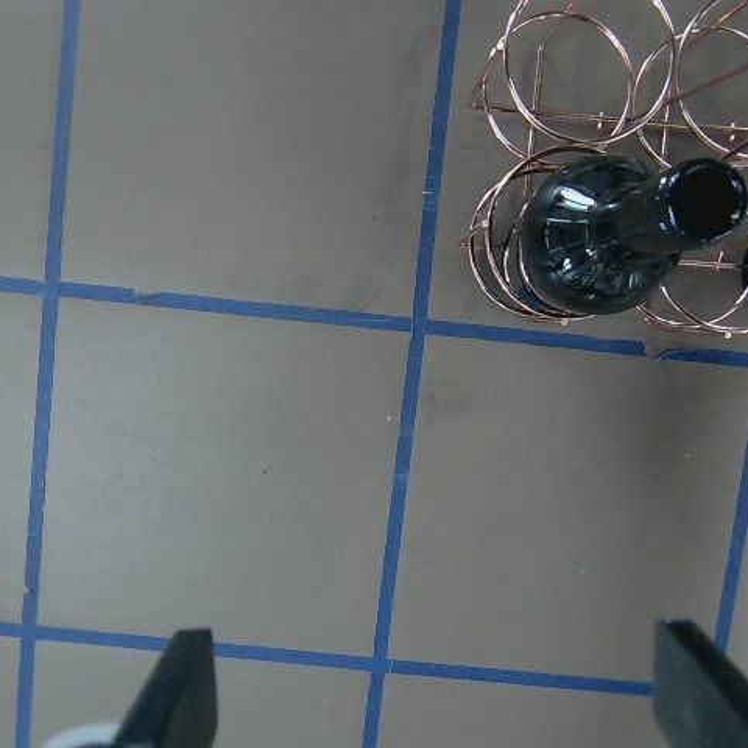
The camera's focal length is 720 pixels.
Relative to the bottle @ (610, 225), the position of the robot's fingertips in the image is lower.
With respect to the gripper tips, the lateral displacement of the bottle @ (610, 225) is 7.8 cm to the right.
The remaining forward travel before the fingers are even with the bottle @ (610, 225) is 12.8 cm.
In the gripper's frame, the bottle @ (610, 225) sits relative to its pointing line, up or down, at 10.5 cm up.
